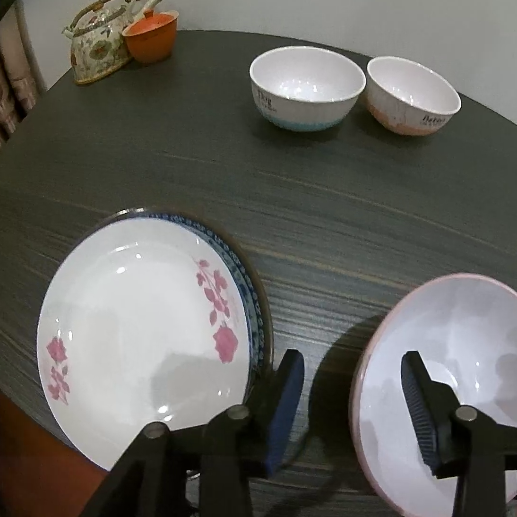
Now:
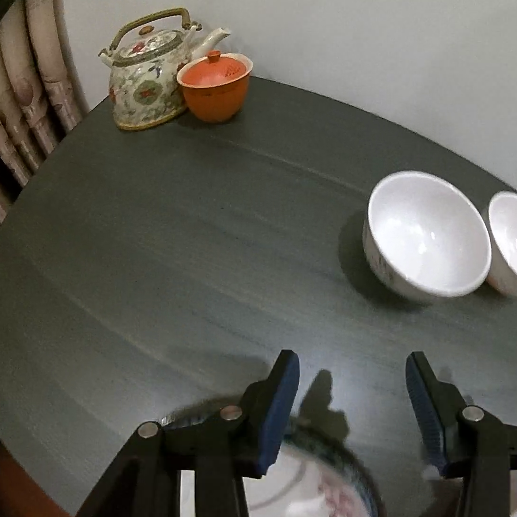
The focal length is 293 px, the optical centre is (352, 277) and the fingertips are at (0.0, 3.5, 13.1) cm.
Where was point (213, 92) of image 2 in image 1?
[149, 36]
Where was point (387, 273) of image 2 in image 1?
[267, 102]
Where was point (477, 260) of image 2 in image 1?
[352, 86]
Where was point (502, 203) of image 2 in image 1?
[387, 63]
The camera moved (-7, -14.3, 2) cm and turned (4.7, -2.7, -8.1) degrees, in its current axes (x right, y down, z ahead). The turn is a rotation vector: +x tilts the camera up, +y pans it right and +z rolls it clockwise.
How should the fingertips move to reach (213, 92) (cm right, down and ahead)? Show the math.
Same point in image 1: (149, 36)
Lens distortion: too large to triangulate
Estimated depth ~ 21.9 cm
Right of the camera ~ -13.5 cm
Down from the camera ~ -18.1 cm
From the fingertips = (right, down, depth) - fingertips = (-13.5, -18.1, 21.9) - (0.0, 3.5, 13.1) = (-13.5, -21.6, 8.8) cm
Between the fingers? no
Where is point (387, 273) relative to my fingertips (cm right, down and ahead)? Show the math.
Same point in image 1: (267, 102)
Lens distortion: too large to triangulate
Estimated depth ~ 21.7 cm
Right of the camera = (x - centre x) * depth / focal length = (387 - 352) * 21.7 / 293 = 2.6 cm
Down from the camera = (y - centre y) * depth / focal length = (273 - 277) * 21.7 / 293 = -0.3 cm
From the fingertips = (right, down, depth) - fingertips = (2.6, -0.3, 21.7) - (0.0, 3.5, 13.1) = (2.6, -3.8, 8.6) cm
Between the fingers? no
